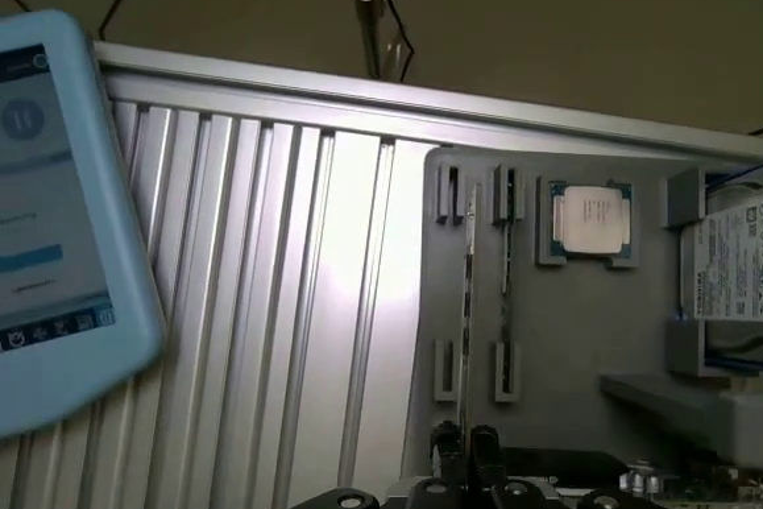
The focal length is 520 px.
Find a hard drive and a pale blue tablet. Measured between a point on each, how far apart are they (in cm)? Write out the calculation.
Hard drive: pixel (751, 280), depth ≈ 26.2 cm
Pale blue tablet: pixel (53, 207), depth ≈ 28.6 cm
Difference in the image plane ≈ 37.6 cm
Depth difference = 28.6 − 26.2 = 2.4 cm
Straight-line distance = √(difference in the image plane² + depth difference²) = √(37.6² + 2.4²) = 37.7 cm
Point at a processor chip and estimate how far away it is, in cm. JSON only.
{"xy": [589, 222], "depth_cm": 32.0}
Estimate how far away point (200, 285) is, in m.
0.325
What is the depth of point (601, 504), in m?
0.100
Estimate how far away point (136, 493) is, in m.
0.318
